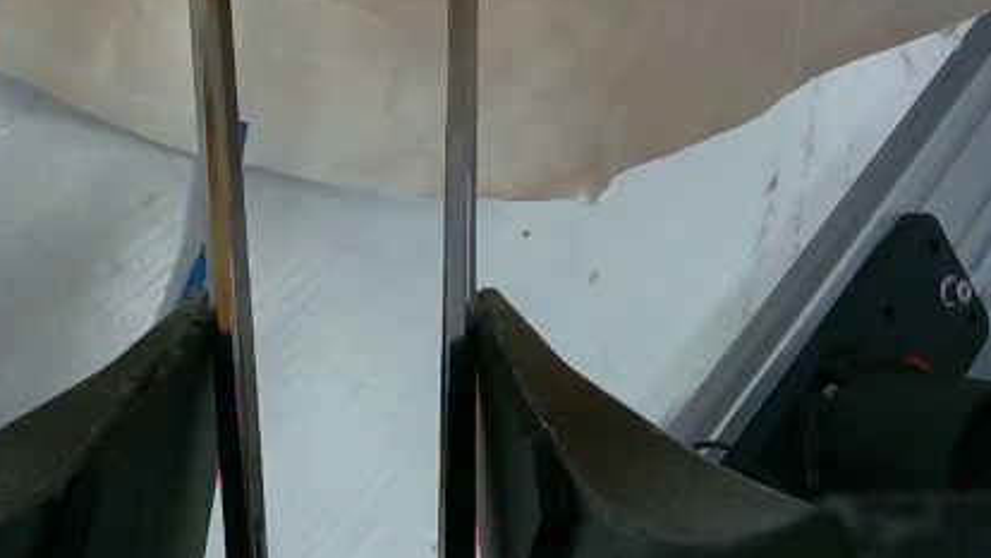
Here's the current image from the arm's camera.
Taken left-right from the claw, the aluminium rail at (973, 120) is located 10.5 inches to the right.
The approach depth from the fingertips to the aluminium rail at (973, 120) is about 8.3 inches.
